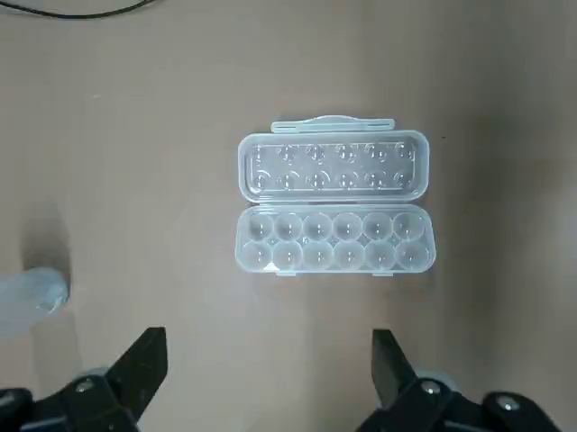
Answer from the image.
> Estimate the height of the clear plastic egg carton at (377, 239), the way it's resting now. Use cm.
3.3 cm
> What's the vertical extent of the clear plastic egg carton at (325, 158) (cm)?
2.1 cm
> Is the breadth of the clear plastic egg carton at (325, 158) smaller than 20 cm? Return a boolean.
true
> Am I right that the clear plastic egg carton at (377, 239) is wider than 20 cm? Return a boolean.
false
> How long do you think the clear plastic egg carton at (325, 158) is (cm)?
30.3 cm
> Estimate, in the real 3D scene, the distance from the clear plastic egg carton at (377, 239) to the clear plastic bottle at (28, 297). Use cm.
56.5 cm
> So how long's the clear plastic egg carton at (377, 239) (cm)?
31.8 cm
